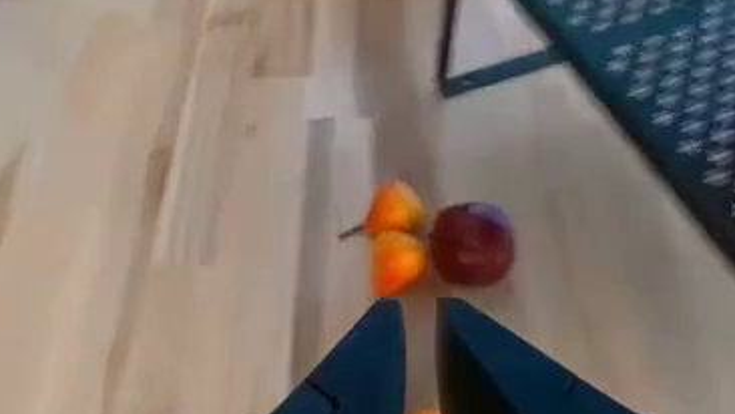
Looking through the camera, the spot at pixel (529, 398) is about 7.0 cm away.
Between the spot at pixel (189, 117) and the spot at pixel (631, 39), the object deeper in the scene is the spot at pixel (189, 117).
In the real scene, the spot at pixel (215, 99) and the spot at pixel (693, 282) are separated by 32.7 cm, point to point.
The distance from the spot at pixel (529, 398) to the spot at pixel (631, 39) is 25.5 cm.
